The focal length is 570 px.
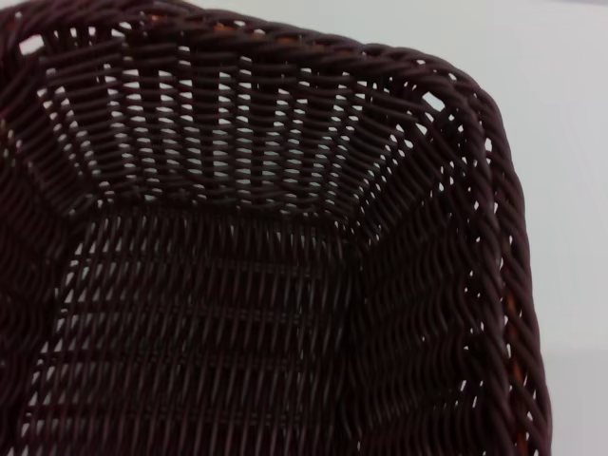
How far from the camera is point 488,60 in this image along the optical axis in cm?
38.9

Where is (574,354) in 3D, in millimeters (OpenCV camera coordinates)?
(134, 64, 296)

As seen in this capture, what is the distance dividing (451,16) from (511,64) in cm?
5.8

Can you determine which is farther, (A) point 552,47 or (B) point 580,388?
(A) point 552,47

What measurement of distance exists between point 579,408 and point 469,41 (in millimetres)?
246

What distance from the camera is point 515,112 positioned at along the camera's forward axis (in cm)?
36.9

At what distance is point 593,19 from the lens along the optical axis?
40.7cm

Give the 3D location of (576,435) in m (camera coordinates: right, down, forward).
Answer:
(0.125, 0.097, 0.274)

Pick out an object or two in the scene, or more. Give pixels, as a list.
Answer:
- close-up weave (238, 286)

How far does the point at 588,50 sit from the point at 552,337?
0.208 m

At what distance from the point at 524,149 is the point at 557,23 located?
112 mm

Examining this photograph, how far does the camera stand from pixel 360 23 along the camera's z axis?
409 millimetres

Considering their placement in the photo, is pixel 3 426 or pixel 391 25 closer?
pixel 3 426

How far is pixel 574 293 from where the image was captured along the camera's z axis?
0.312m

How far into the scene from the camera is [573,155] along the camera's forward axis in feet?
1.153

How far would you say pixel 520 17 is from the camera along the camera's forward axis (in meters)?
0.406

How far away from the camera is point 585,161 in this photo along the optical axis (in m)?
0.349
